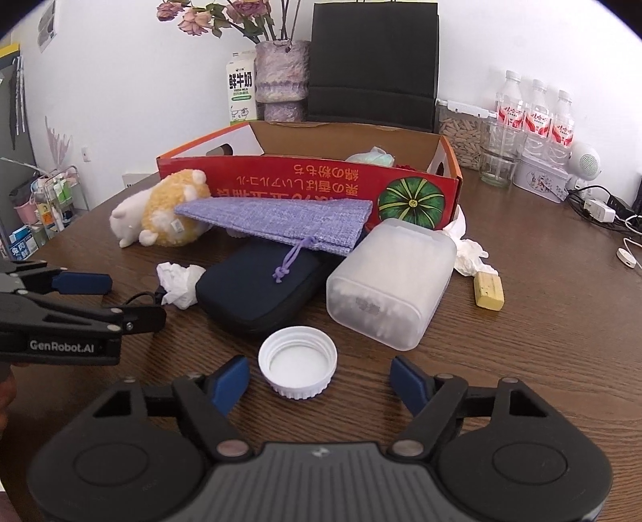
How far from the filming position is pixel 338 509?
0.039 m

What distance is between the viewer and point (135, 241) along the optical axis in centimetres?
27.8

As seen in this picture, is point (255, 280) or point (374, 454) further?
point (255, 280)

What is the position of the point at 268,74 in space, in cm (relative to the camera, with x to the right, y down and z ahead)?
(-11.2, -45.0, 49.6)

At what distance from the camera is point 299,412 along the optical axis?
5.73 inches

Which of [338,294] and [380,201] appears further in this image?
[380,201]

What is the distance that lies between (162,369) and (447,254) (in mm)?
197

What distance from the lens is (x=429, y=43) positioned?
35.8 centimetres

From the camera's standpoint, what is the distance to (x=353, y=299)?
0.170 meters

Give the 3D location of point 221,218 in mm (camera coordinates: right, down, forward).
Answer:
(-72, -51, 200)

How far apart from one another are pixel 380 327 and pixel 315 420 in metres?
0.065

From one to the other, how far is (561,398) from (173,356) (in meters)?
0.253

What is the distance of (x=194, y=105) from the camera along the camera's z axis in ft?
2.405

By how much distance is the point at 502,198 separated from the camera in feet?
1.253

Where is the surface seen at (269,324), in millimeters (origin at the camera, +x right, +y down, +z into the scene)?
(-30, 20, 168)

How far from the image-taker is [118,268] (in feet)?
0.797

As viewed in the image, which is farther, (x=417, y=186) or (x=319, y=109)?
(x=319, y=109)

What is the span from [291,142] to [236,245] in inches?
11.00

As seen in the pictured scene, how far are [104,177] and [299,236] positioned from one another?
4.947 feet

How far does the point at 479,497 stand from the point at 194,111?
1015 millimetres

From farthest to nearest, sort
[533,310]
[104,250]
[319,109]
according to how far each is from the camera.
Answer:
[319,109], [104,250], [533,310]

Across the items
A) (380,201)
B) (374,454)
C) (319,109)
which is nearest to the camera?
(374,454)

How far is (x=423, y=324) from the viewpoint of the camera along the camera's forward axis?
0.509 ft
